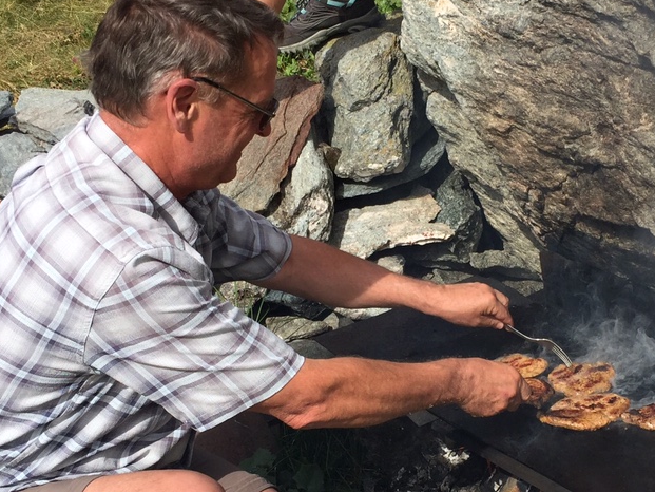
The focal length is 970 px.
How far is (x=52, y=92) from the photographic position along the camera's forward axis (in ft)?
17.6

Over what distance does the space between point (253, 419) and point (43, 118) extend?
187 cm

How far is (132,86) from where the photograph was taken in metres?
2.68

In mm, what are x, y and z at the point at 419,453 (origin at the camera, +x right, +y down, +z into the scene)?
(400, 904, 4147)

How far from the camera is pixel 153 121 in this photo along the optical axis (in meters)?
2.70

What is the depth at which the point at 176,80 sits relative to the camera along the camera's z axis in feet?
8.64

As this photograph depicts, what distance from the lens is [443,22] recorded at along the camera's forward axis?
410 centimetres

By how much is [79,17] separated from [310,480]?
4.52 metres

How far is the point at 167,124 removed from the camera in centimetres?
270

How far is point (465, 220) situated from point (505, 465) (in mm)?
1862

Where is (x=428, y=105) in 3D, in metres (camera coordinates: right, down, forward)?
(0.49, -0.67, 4.68)

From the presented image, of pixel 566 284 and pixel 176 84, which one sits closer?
pixel 176 84

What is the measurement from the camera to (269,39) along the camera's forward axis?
2.83 m

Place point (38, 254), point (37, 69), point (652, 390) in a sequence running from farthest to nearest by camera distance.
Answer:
point (37, 69) → point (652, 390) → point (38, 254)

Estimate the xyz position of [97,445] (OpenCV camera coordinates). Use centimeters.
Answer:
(-68, 59, 289)

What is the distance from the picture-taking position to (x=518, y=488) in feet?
12.8

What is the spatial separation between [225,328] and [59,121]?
279 cm

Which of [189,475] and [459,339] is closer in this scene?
[189,475]

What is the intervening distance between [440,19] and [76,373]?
7.35 ft

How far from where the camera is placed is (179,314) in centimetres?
252

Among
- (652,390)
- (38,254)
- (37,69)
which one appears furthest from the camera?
(37,69)

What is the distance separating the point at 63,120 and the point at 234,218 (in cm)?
199
